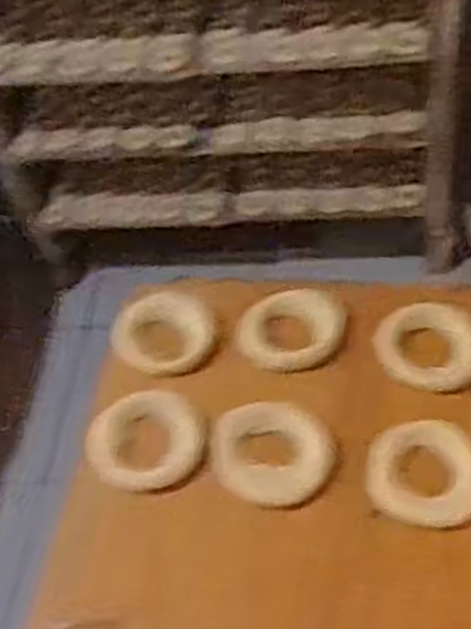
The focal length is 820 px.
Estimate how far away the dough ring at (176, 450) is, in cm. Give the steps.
Endpoints: (84, 441), (204, 441)
Physical span ≈ 8.9 cm
Span in pixels = 204 - 84 = 120 px
Distance from the camera = focal length × physical span / span in pixels = 820 × 8.9 / 120 = 60.8 cm
